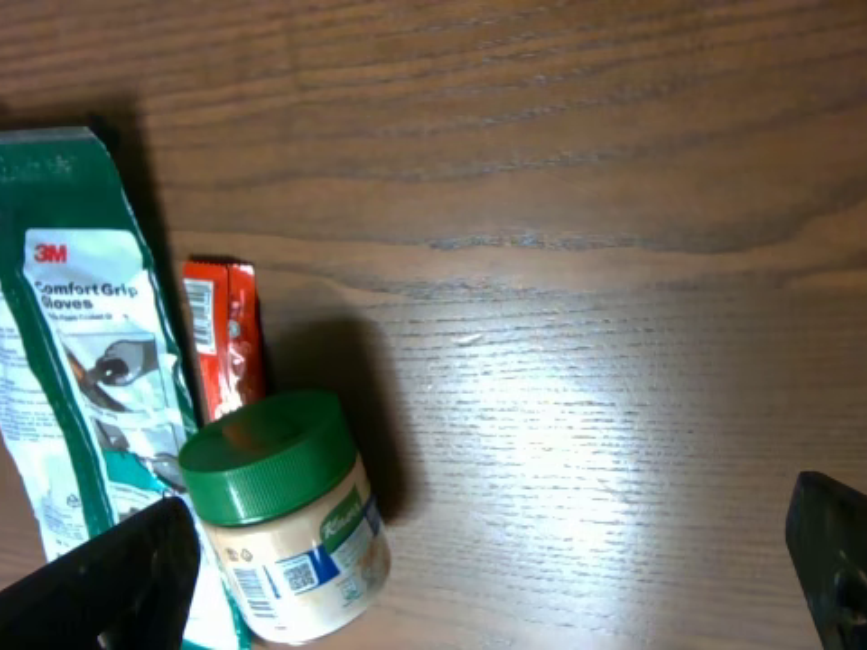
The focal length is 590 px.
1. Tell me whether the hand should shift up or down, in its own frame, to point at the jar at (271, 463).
In the tool frame, pointing straight at the jar at (271, 463) requires the gripper to move down.
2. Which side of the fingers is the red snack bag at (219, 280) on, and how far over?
The left/right gap between the gripper fingers and the red snack bag measures 4.4 in to the left.
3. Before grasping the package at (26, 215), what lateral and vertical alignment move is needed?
To aim the arm at the package at (26, 215), jog it 7.8 in to the left and 0.3 in up.
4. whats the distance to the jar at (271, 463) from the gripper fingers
Distance from the fingertips to the jar: 5.5 in.
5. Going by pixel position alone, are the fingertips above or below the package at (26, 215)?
The fingertips appear below the package at (26, 215) in the image.
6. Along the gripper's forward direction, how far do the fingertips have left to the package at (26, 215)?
The package at (26, 215) lies ahead of the gripper tips, along the gripper axis, by 7.0 in.
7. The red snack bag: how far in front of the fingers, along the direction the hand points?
The along-axis distance from the fingertips to the red snack bag works out to 6.5 in.
